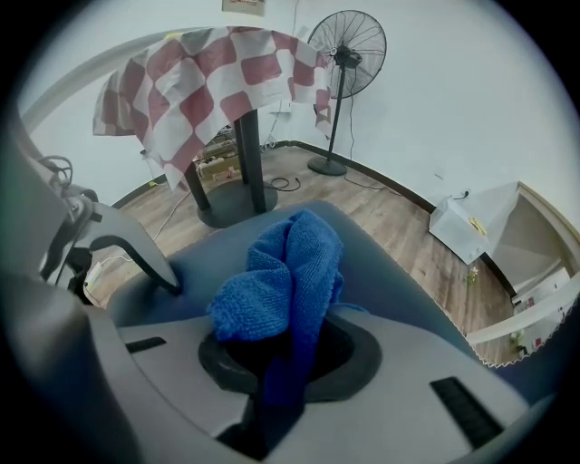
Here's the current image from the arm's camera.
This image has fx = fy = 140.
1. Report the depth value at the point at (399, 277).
13.7 centimeters
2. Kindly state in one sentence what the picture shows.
The picture shows a gripper with a blue cloth in a white-walled room that contains a draped table and a fan.
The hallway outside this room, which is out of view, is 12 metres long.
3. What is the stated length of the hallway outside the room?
12 metres
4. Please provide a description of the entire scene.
The photo shows a room with white walls and a wood-look floor, seen through a wide-angle lens from above a gripper. A crumpled blue cloth is at the gripper, in front of a dark blue-grey surface. Behind it are a table draped with a checked cloth, a black fan on a stand, and a white box-like object near the right-hand wall.
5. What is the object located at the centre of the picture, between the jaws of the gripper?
A blue cloth
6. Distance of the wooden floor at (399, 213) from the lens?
93.6 centimeters
